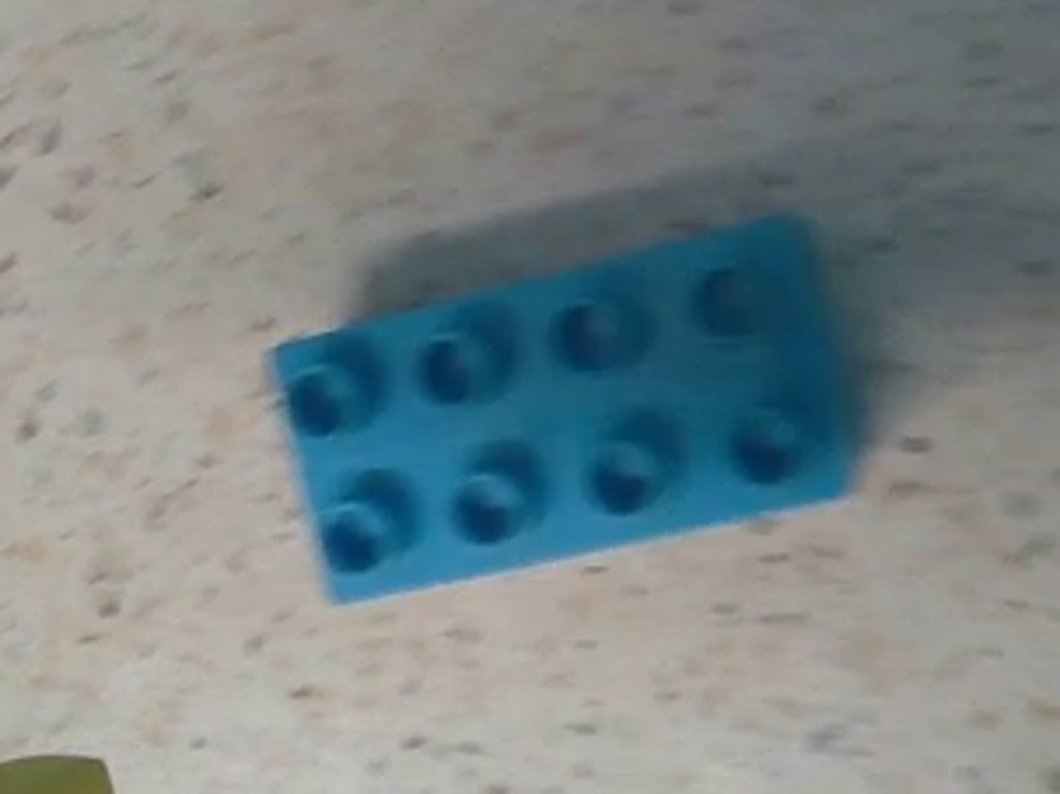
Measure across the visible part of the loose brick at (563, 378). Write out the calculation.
Physical span ≈ 3.1 cm
Opposite edges: (539, 277), (603, 546)
Apparent span = √((603 − 539)² + (546 − 277)²) = 277 px
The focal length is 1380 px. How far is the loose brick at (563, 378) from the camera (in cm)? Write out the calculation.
Distance = focal length × physical span / apparent span = 1380 × 3.1 / 277 = 15.4 cm
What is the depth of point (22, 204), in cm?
18.7
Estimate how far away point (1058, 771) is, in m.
0.17
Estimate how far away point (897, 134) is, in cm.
16.5
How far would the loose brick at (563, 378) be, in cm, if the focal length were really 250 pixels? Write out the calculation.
Distance = focal length × physical span / apparent span = 250 × 3.1 / 277 = 2.8 cm
